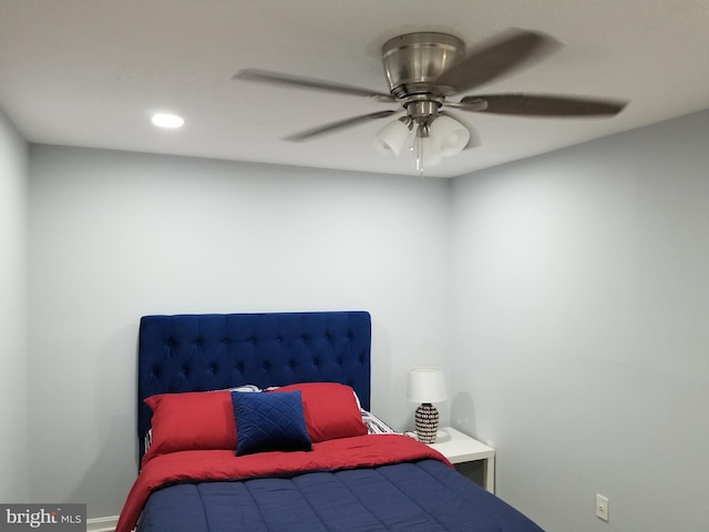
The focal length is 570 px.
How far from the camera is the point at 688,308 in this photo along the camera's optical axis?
2566 millimetres

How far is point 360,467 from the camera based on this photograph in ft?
9.28

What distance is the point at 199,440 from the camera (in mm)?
3002

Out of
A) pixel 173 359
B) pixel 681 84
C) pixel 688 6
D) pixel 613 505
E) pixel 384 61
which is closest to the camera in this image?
pixel 688 6

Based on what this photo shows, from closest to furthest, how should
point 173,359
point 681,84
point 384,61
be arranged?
1. point 384,61
2. point 681,84
3. point 173,359

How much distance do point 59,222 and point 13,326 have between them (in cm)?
73

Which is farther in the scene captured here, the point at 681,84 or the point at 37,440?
the point at 37,440

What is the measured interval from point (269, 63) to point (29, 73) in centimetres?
91

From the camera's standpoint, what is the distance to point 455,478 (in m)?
2.70

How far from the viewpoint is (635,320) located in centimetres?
282

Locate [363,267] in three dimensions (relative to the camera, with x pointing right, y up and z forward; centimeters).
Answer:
(7, -1, 408)

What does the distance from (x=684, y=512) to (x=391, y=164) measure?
8.17 feet

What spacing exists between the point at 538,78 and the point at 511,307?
1.92 metres

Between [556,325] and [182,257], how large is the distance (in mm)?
2327

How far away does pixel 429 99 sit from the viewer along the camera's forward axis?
1801 mm

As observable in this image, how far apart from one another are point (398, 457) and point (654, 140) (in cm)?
202

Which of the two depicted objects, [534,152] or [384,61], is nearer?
[384,61]

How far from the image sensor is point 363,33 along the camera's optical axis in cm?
168

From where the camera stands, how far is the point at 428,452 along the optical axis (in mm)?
2971

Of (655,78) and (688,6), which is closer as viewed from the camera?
(688,6)

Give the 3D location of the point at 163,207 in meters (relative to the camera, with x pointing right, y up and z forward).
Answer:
(-1.20, 0.36, 3.54)

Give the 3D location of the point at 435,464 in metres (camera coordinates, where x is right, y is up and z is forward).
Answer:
(0.41, -1.01, 2.87)

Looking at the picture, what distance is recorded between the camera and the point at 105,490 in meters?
3.40
